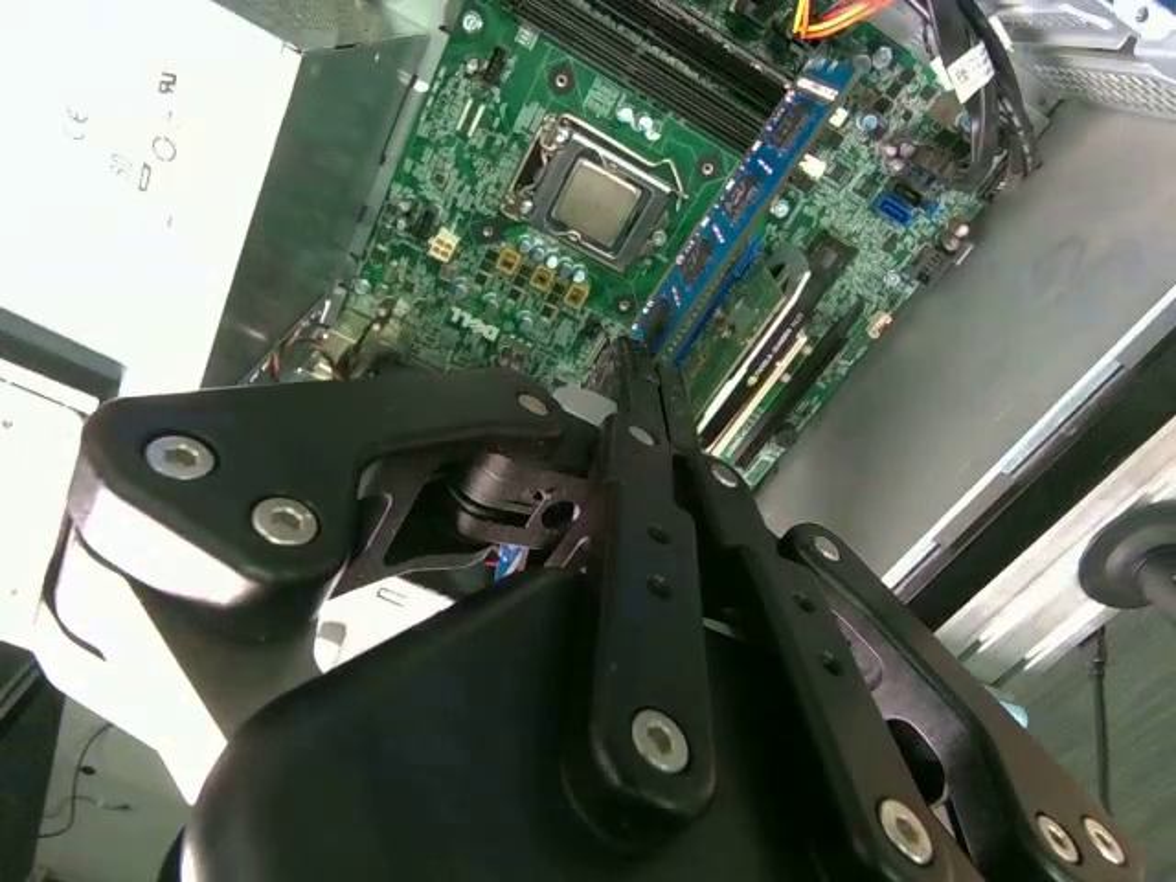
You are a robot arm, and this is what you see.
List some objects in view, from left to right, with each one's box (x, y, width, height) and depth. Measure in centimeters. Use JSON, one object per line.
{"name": "green expansion card", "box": [303, 0, 680, 485], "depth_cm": 32.9}
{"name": "black cable bundle", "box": [908, 0, 132, 187], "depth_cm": 23.8}

